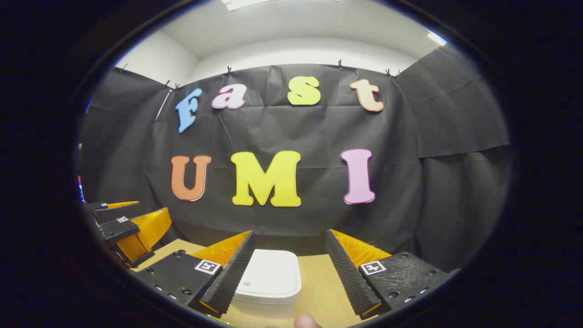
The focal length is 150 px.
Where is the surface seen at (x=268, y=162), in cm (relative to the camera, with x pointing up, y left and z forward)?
(3.4, 11.5, 70.2)

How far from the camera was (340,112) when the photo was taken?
0.708 m

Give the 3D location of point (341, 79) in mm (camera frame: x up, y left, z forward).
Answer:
(661, -319, 735)

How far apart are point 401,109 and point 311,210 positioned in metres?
0.869

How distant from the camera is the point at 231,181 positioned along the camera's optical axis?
0.692m

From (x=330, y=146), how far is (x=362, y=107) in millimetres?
338

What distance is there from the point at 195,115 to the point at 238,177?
57.9 centimetres

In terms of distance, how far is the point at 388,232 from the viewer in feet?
2.057

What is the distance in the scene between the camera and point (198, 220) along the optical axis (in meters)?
0.645

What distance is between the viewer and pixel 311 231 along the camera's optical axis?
0.652 meters

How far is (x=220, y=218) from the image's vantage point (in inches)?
25.90

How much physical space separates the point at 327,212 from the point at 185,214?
80.1 cm

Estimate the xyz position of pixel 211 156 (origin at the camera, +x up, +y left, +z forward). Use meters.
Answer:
(0.078, 0.442, 0.704)

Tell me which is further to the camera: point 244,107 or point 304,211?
point 244,107

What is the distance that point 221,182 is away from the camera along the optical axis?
688mm

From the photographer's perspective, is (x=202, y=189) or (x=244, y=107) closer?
(x=202, y=189)

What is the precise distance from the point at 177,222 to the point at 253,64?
53.56 inches

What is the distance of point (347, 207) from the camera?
652mm

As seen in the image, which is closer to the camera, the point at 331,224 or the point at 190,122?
the point at 331,224

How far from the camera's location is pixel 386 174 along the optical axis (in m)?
0.650

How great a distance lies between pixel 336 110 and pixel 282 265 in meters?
0.823
